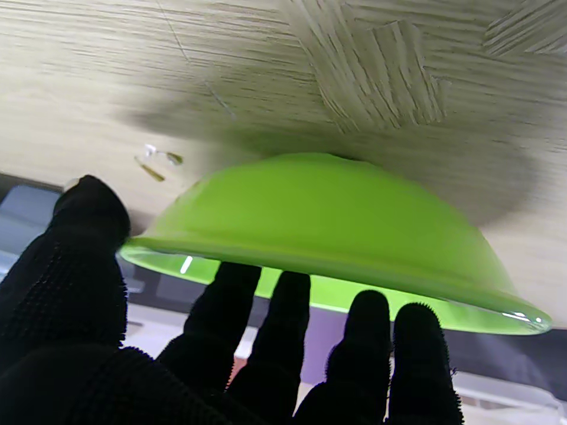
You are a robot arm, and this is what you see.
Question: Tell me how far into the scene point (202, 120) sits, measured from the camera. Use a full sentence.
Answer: From the viewpoint of this photo, point (202, 120) is 0.113 m away.

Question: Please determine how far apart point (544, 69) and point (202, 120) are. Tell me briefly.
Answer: The distance of point (544, 69) from point (202, 120) is about 0.092 m.

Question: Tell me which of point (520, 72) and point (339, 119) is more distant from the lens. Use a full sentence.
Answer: Out of point (520, 72) and point (339, 119), the one further from the camera is point (339, 119).

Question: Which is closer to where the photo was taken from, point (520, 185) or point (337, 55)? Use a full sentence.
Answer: Of point (520, 185) and point (337, 55), nearest the camera position is point (337, 55).

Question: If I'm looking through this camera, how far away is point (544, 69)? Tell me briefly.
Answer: The depth at point (544, 69) is 0.074 m.

